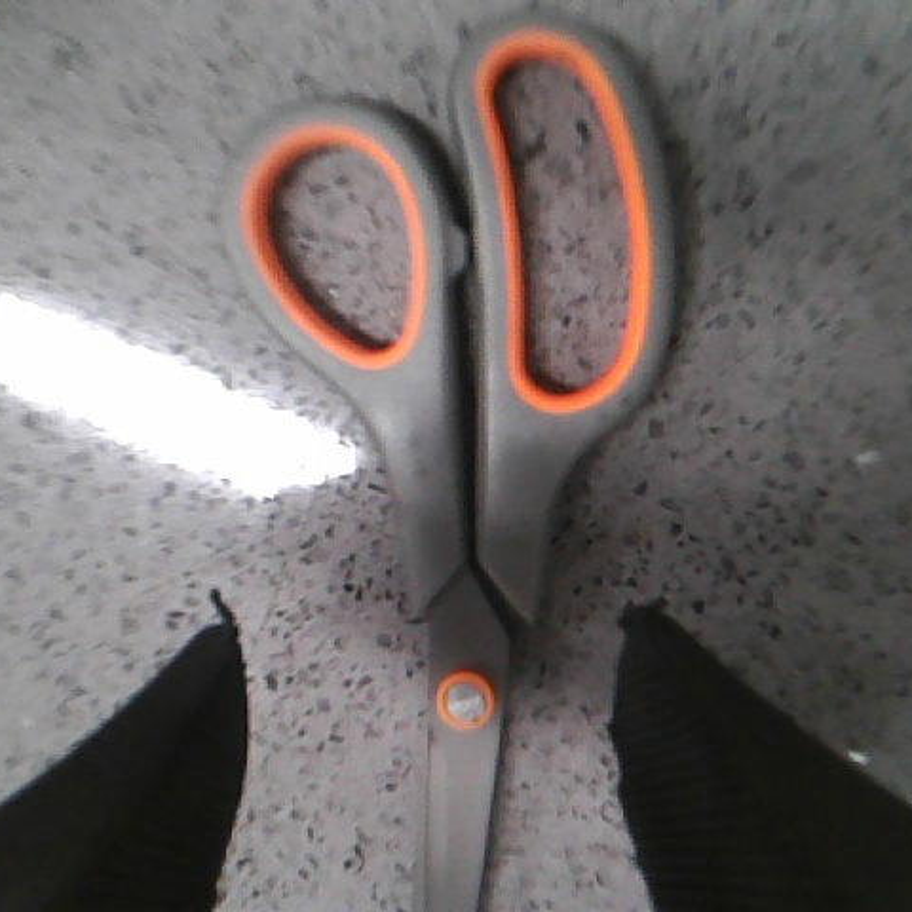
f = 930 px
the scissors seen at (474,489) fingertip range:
56 millimeters
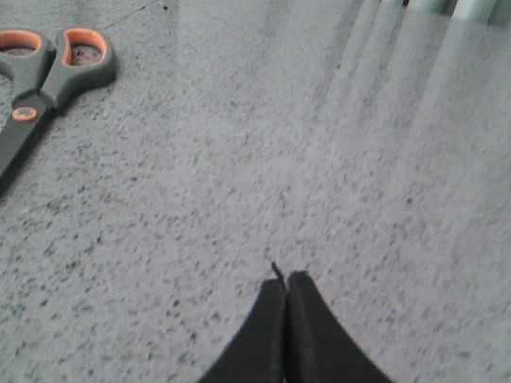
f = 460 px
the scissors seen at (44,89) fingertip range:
210 millimeters
